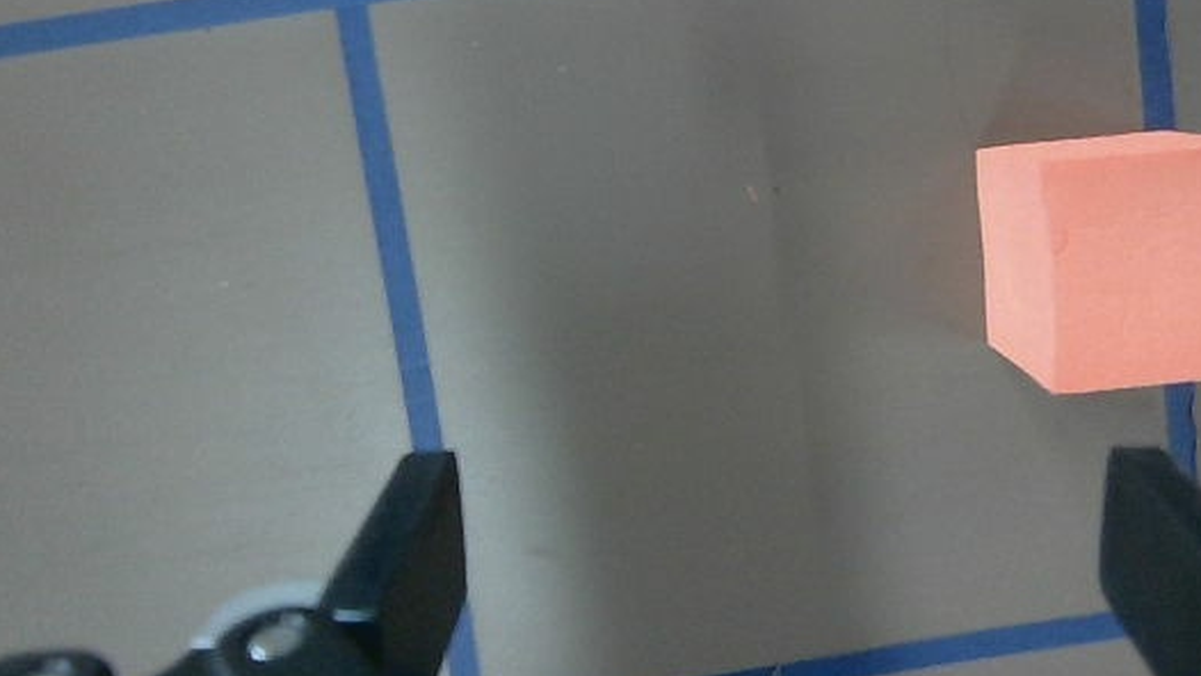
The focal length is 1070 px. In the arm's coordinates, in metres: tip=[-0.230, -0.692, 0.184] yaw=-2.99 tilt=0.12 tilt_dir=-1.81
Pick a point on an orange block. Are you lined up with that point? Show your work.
Orange block: pixel (1124, 240)
Spot straight below the gripper: (726, 291)
Gap right in the picture ~ 0.101 m
Gap up in the picture ~ 0.020 m
Picture right, in the arm's axes = (cos(yaw), sin(yaw)) = (cos(-2.99), sin(-2.99)) = (-0.989, -0.151)
Picture up, in the arm's axes = (-sin(yaw), cos(yaw)) = (0.151, -0.989)
Move = gap right * picture right + gap up * picture up = 0.101 * (-0.989, -0.151) + 0.020 * (0.151, -0.989) = (-0.097, -0.035) m
Goal = tip + move = (-0.230, -0.692) + (-0.097, -0.035) = (-0.327, -0.727) m
Length of the move = sqrt((-0.097)**2 + (-0.035)**2) = 0.103 m
Lined up (within 0.02 m)? 0.103 >= 0.02, so no
